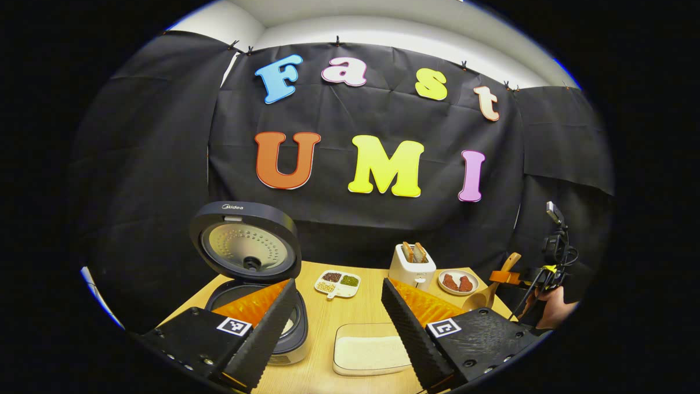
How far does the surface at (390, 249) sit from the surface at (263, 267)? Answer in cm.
64.8cm
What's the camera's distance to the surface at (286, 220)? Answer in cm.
28.8cm
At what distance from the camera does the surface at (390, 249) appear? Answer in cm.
85.2cm
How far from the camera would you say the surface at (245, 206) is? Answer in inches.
9.9in
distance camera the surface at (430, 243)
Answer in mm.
813mm
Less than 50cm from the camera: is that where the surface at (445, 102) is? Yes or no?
No
